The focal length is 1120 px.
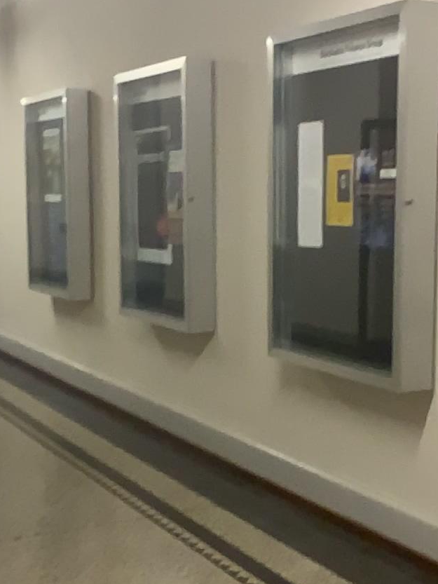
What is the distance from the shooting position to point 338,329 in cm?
487

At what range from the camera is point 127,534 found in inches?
194

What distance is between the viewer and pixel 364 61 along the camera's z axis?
4.65m

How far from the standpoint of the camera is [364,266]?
470cm
